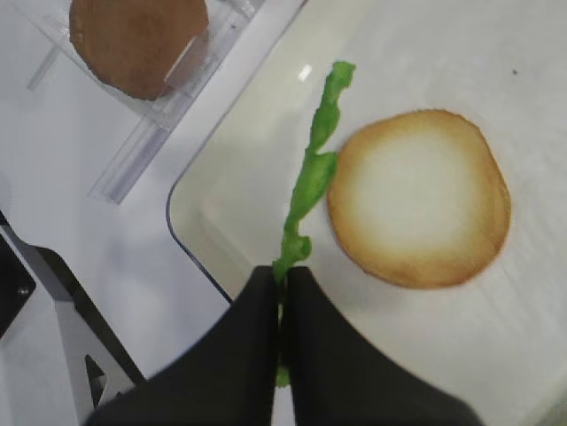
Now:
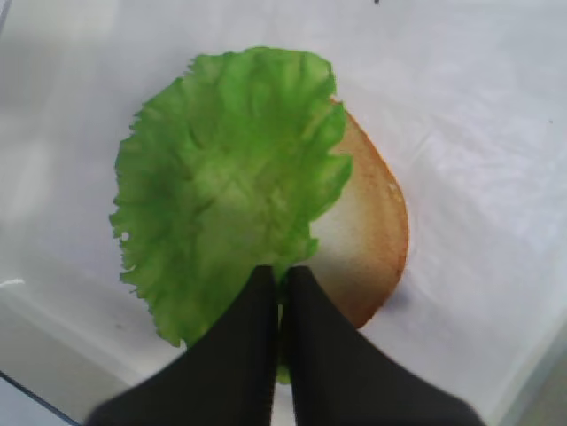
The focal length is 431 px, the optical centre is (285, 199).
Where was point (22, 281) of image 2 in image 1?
[219, 213]
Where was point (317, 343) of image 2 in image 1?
on the gripper
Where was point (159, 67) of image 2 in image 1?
[354, 92]
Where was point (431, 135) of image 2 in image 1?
[538, 163]
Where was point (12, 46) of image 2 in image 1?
[271, 63]
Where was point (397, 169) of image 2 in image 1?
[508, 182]
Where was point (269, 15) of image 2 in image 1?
[438, 70]
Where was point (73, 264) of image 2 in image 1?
[257, 207]
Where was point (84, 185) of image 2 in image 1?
[281, 157]
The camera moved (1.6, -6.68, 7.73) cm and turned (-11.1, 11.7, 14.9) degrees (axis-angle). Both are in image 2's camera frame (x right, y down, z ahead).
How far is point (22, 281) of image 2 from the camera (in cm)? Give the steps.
Same point in image 1: (219, 213)
Lens distortion: small
Without the rotation = (219, 213) rotated by (11.1, -11.7, -14.9) degrees = (120, 158)
Parallax in y = 158 - 281 = -123 px
Pixels from centre = 158 - 199 = -41 px
Depth = (focal length * move down - pixels from centre * move ahead) / parallax = (431 * (-6.68) - (-41) * 7.73) / (-123) = (-2879.08 - (-316.93)) / (-123) = -2562.15 / (-123) = 20.8 cm
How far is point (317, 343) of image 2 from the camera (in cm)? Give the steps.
Same point in image 1: it moves with the camera, so can't triangulate
Depth by eye ≈ 7.8 cm
